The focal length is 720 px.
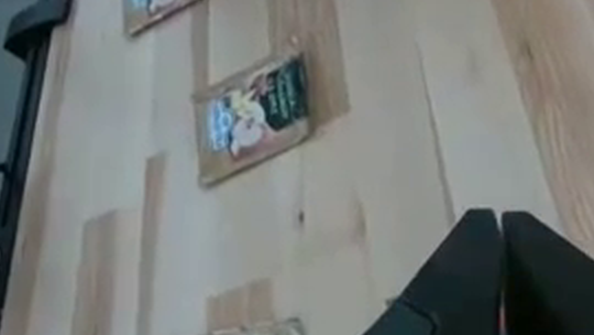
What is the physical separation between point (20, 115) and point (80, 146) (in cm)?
7.7

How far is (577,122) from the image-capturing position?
299 mm

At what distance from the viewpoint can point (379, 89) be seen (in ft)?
1.212

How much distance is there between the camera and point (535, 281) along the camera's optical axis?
8.0 centimetres

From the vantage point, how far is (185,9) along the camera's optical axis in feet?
1.606

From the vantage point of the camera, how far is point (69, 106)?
507mm

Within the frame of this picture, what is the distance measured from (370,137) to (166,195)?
127mm

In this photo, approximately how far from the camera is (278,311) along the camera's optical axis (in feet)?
1.124

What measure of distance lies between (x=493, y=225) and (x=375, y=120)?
0.875 feet

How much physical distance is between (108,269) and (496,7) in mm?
250

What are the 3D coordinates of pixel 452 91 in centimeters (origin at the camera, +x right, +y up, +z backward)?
(7.6, 3.7, -34.3)

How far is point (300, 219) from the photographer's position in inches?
14.18

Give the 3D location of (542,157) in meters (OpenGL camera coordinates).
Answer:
(0.107, 0.004, -0.302)

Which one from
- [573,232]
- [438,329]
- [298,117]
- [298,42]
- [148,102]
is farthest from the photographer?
[148,102]

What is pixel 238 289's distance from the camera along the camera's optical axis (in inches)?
14.23

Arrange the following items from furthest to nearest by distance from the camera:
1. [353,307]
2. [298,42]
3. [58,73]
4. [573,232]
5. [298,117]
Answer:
[58,73]
[298,42]
[298,117]
[353,307]
[573,232]

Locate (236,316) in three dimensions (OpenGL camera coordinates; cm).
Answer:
(-2.7, -7.0, -35.6)

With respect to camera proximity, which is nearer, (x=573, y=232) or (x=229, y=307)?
(x=573, y=232)

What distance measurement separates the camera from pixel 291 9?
43.4 cm

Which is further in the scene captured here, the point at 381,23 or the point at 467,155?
the point at 381,23

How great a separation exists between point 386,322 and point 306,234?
0.283 metres

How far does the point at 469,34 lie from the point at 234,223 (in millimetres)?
155

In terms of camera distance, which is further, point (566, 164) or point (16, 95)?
point (16, 95)
